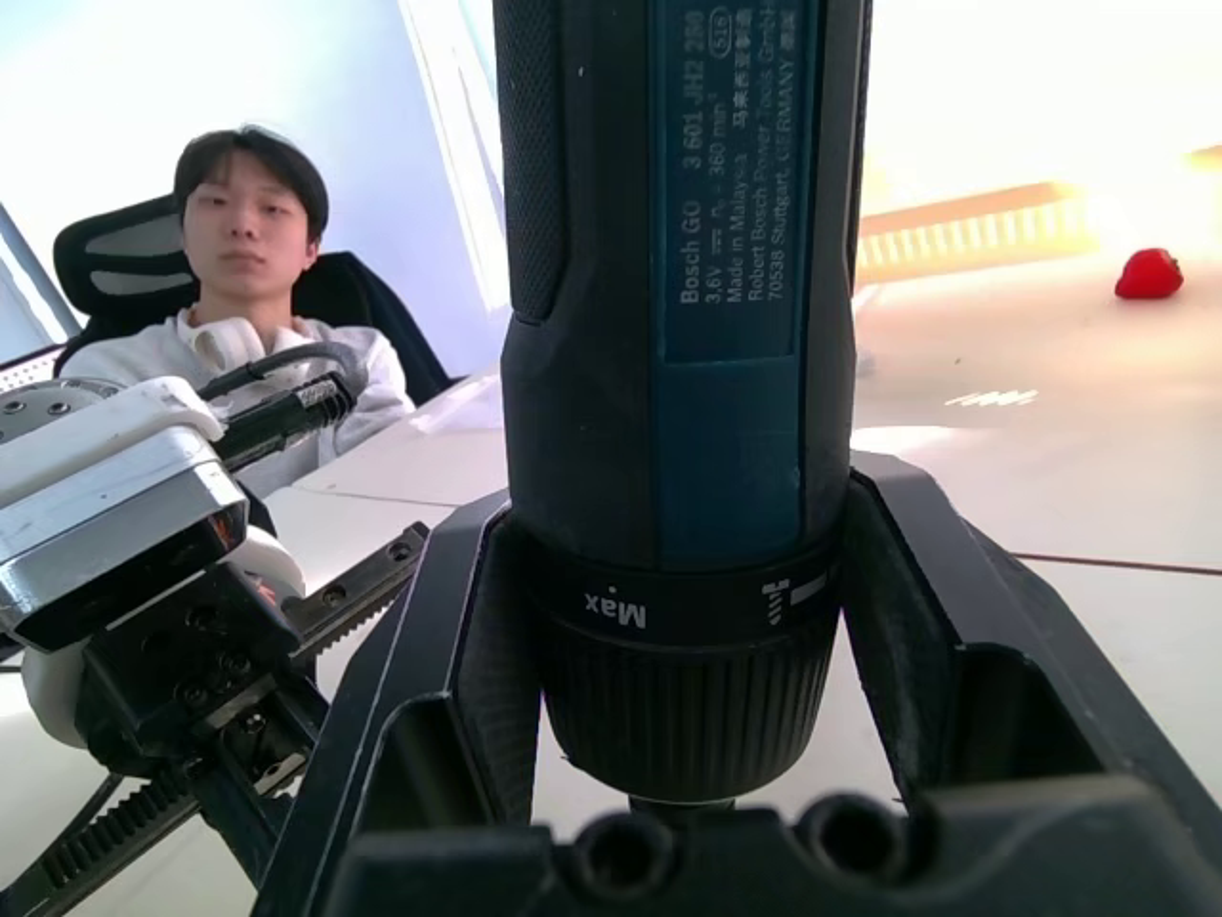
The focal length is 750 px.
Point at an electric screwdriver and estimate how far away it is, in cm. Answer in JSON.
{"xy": [680, 134], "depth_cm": 5.9}
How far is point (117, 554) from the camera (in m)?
0.118
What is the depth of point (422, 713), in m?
0.060
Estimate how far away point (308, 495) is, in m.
0.592
